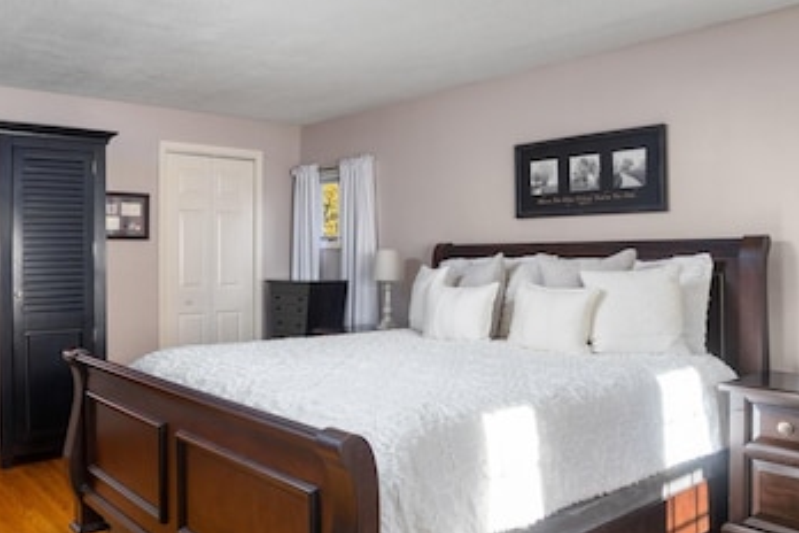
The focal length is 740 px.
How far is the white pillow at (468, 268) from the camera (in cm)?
431.4
